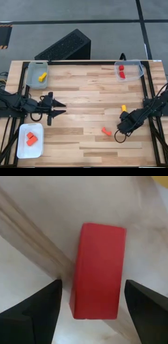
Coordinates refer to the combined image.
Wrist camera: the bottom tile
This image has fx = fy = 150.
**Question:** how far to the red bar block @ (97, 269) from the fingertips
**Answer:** Roughly 0.019m.

